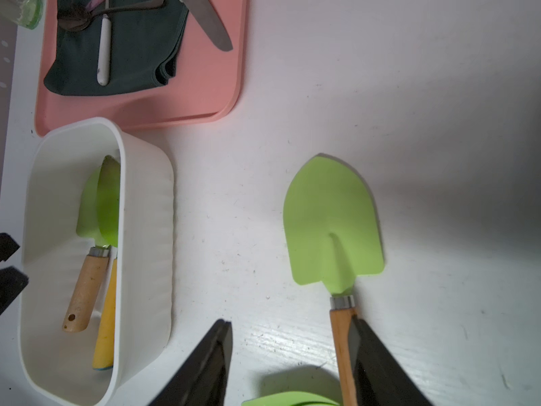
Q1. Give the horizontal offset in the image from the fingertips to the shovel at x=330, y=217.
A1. right: 3.6 cm

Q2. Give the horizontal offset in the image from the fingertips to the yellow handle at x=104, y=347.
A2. left: 18.3 cm

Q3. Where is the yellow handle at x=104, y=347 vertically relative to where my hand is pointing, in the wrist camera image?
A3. down: 13.6 cm

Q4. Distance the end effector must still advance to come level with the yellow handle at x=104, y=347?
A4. around 7.8 cm

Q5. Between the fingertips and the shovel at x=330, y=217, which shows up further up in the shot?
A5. the shovel at x=330, y=217

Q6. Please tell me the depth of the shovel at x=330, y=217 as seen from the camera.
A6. around 19.1 cm

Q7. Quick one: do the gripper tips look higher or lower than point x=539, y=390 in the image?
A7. higher

